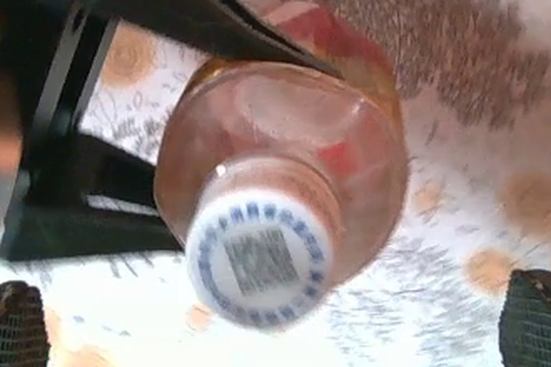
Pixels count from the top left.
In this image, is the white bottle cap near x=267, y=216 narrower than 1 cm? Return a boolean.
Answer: false
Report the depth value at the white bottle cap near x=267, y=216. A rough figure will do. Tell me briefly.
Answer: The distance from the camera to the white bottle cap near x=267, y=216 is 12 cm.
